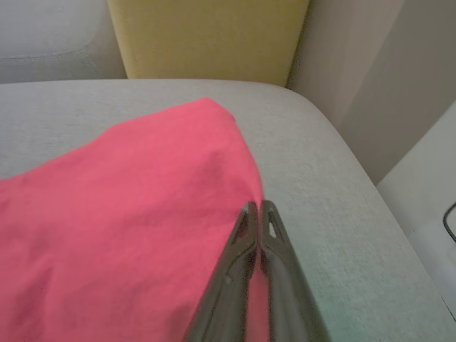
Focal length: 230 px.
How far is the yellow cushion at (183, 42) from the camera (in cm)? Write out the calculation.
Real span ≈ 29.6 cm
Endpoints: (118, 42), (297, 42)
Span in pixels = 297 − 118 = 179 px
Depth = focal length × real span / span in pixels = 230 × 29.6 / 179 = 38.0 cm
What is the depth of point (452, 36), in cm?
26.7
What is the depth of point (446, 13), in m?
0.26
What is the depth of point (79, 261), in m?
0.14
